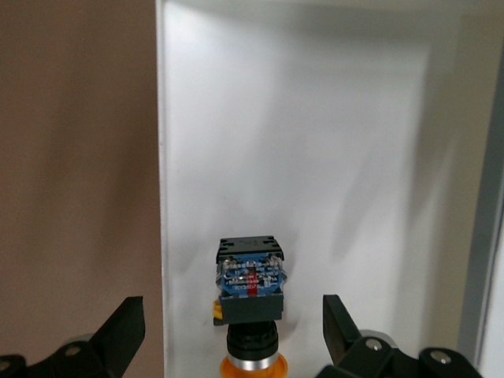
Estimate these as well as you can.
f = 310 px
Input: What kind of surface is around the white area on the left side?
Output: To the left of the white area is a plain brown surface.
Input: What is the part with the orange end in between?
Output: The two black gripper fingers
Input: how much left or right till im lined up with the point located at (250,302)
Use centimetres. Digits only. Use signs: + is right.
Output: 0.9
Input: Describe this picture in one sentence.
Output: Two black gripper fingers are on either side of a small part with a blue and black body, a metal ring and an orange end, with a white box-like surface behind it.
